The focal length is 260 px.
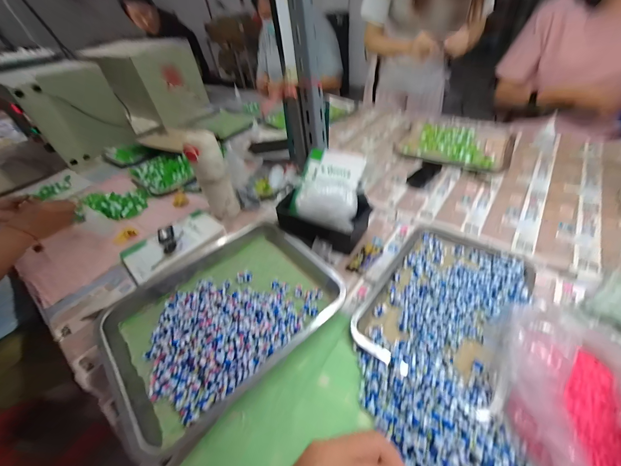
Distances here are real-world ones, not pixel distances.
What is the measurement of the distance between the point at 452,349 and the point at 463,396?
70 millimetres

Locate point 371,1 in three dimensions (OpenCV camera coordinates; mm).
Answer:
(213, -808, 920)

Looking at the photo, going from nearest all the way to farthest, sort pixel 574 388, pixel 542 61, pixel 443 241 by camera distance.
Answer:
1. pixel 574 388
2. pixel 443 241
3. pixel 542 61

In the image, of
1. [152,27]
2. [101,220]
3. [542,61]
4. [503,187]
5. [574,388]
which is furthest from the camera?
[152,27]

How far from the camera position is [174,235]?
2.051 ft

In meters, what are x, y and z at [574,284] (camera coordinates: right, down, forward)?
(0.453, 0.088, 0.452)

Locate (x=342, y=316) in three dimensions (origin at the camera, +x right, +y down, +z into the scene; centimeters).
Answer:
(5.4, 14.2, 44.6)

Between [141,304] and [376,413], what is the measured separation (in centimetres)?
42.3

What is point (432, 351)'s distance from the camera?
1.219 ft

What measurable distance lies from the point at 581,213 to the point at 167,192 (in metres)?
1.08

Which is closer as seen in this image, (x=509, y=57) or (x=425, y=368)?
(x=425, y=368)

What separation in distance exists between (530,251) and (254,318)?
540 mm

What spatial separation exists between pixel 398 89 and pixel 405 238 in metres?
0.93

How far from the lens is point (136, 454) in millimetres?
341

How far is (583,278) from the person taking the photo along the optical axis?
1.500 ft

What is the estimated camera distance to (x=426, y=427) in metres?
0.30

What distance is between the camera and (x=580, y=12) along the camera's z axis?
825 mm

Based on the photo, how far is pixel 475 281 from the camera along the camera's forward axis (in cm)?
45.7

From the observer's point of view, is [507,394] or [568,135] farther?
[568,135]

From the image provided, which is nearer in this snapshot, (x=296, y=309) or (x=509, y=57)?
(x=296, y=309)

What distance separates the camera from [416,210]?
25.24 inches

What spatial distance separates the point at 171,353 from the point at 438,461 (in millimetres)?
375

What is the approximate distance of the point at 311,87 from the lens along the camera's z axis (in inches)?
21.58
